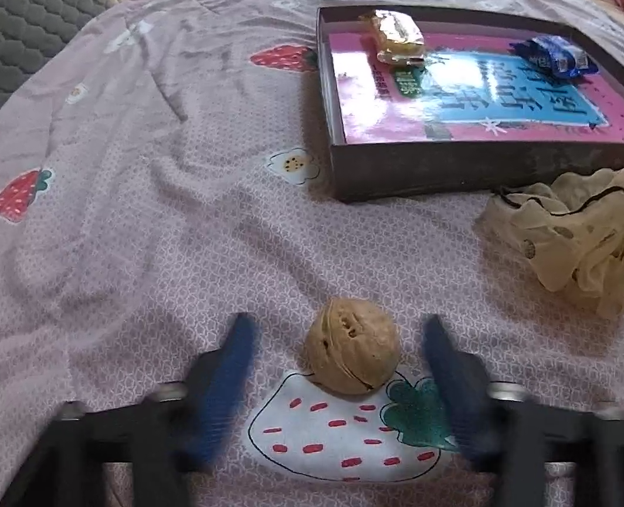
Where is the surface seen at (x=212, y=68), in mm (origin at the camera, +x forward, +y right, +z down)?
(291, -94, -165)

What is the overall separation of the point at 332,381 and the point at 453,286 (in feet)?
0.222

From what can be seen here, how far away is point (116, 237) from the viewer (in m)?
0.177

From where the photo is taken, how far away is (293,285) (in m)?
0.154

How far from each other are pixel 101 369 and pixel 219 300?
0.064 m

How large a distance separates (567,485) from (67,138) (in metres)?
0.384

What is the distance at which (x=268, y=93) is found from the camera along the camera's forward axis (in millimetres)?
256

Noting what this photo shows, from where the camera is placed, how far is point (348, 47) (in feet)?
0.949

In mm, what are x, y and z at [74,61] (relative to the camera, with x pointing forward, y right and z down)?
(352, -321, -242)

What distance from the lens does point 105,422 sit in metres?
0.068

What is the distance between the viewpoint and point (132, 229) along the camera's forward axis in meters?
0.179

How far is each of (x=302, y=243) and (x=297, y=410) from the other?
77 millimetres

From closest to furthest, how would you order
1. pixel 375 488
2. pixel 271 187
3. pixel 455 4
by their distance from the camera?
pixel 375 488 < pixel 271 187 < pixel 455 4

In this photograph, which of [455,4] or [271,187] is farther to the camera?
[455,4]

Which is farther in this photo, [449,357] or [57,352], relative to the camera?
[57,352]

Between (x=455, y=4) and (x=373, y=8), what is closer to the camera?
(x=373, y=8)

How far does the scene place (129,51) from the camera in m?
0.345

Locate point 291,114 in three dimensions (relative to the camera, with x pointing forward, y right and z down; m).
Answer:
(0.238, -0.015, -0.096)

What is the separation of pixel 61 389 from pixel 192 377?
0.100 m

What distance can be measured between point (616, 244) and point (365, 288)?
10.8 cm

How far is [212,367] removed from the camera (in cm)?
8.8

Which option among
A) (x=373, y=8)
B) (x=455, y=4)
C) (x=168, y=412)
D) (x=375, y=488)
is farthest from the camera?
(x=455, y=4)

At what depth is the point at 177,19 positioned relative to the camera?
0.393 metres
